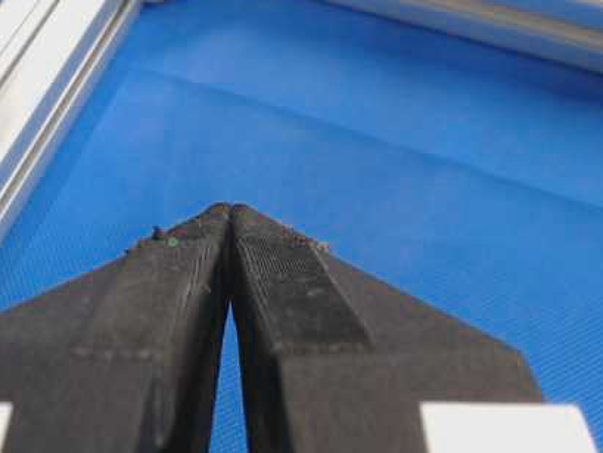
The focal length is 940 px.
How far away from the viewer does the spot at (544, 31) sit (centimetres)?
32.8 cm

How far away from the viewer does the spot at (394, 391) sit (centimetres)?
7.3 cm

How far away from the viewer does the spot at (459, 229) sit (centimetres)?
28.5 cm

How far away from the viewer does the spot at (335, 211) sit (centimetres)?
28.2 cm

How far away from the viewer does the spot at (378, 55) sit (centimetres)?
32.8 cm

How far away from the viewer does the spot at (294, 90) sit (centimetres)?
31.2 cm

